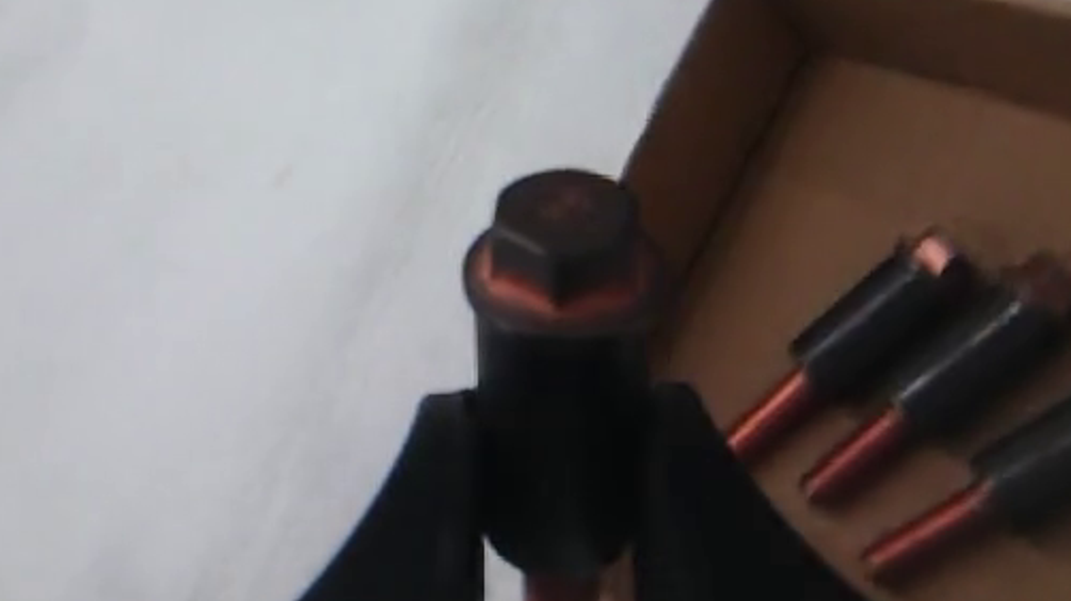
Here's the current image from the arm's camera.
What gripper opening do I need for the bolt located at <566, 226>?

~0.5 in

